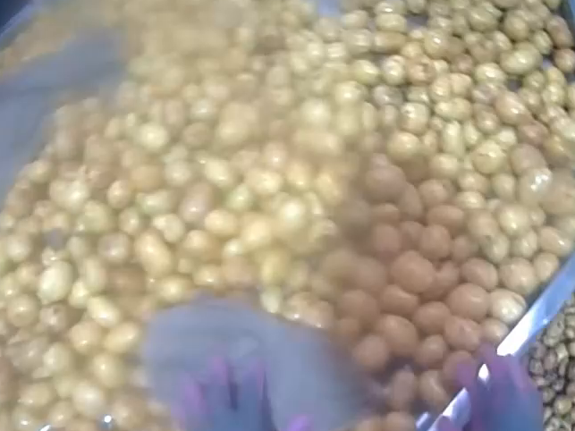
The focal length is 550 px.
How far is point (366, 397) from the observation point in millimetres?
553

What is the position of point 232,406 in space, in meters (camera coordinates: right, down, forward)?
(-0.054, 0.179, 0.496)

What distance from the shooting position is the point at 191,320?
532 mm

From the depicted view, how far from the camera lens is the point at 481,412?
445mm

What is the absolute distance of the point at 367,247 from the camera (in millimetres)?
603

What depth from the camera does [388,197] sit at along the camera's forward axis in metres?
0.626

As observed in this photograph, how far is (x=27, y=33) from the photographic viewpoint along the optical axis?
32.83 inches

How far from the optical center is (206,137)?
2.282ft

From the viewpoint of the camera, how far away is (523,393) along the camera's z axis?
454 mm

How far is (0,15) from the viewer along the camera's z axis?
0.834 m
